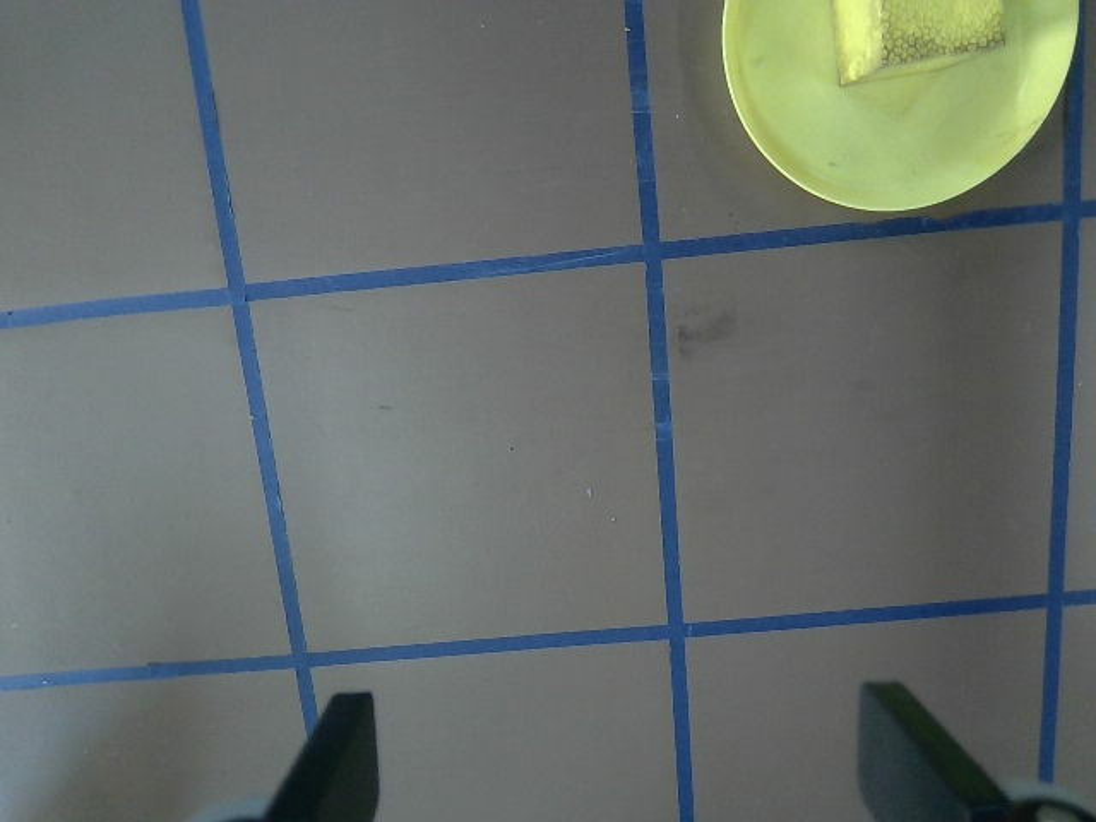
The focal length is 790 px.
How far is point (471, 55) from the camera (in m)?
0.438
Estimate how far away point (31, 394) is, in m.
0.485
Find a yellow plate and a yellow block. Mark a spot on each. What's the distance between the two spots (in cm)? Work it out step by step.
Yellow plate: at (896, 144), depth ≈ 43.9 cm
Yellow block: at (887, 38), depth ≈ 42.2 cm
Offset in the image plane ≈ 5.2 cm
Depth offset = 43.9 − 42.2 = 1.7 cm
Total distance = √(offset in the image plane² + depth offset²) = √(5.2² + 1.7²) = 5.5 cm
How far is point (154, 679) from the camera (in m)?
0.527
